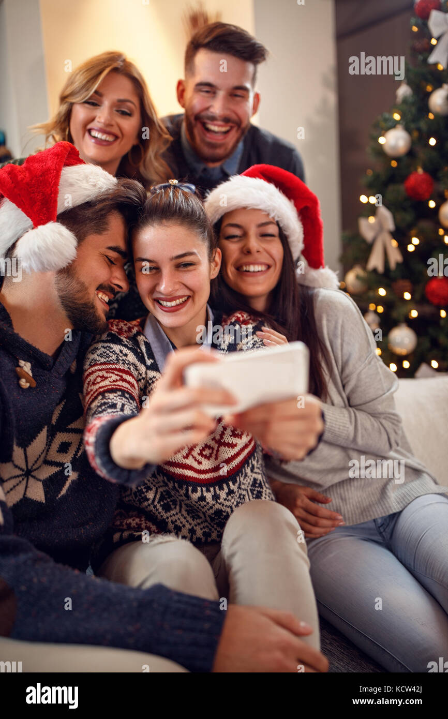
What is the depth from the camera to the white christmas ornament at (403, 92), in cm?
281.1
